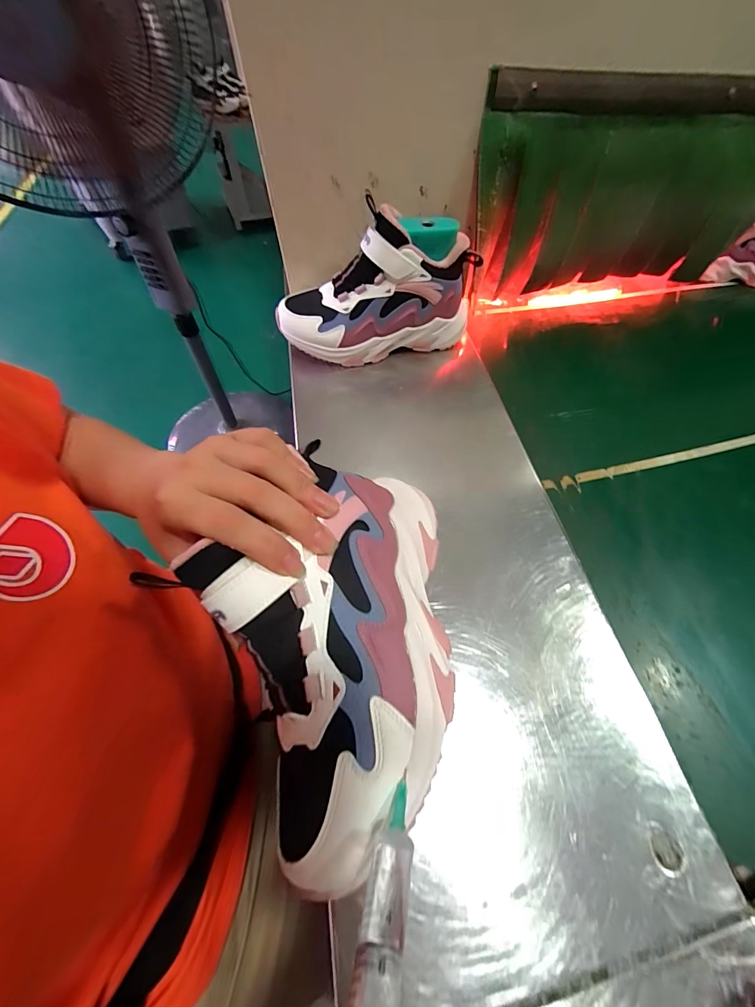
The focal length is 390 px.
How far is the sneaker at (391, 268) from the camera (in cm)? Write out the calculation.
Edge pixels: (277, 325), (481, 258)
Physical size across the line of sight: about 24.8 cm
Apparent size = sqrt((481 - 277)^2 + (325 - 258)^2) = 215 px
Distance from the camera = focal length * physical size / apparent size = 390 * 24.8 / 215 = 45.0 cm
